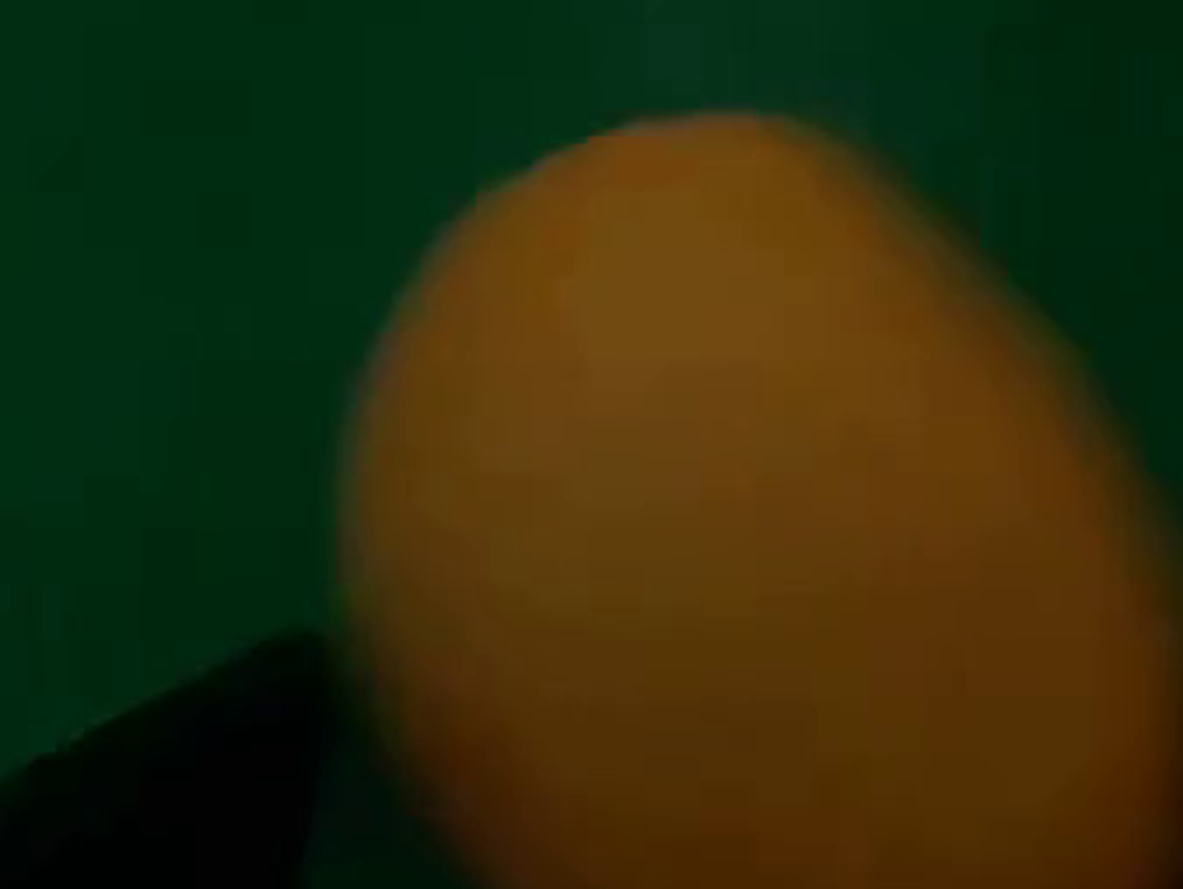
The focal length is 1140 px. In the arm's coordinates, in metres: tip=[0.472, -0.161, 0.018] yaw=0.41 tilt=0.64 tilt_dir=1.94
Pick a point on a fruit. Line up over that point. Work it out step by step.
Fruit: at (761, 589)
Spot straight below the gripper: (700, 695)
Gap right in the picture ≈ -0.001 m
Gap up in the picture ≈ 0.003 m
Picture right, in the arm's axes = (cos(yaw), sin(yaw)) = (cos(0.41), sin(0.41)) = (0.917, 0.399)
Picture up, in the arm's axes = (-sin(yaw), cos(yaw)) = (-0.399, 0.917)
Move = gap right · picture right + gap up · picture up = -0.001 · (0.917, 0.399) + 0.003 · (-0.399, 0.917) = (-0.002, 0.002) m
New position = tip + move = (0.472, -0.161) + (-0.002, 0.002) = (0.470, -0.159) m
Distance to move = √((-0.002)² + 0.002²) = 0.003 m
Already lined up (within 0.02 m)? 0.003 < 0.02, so yes
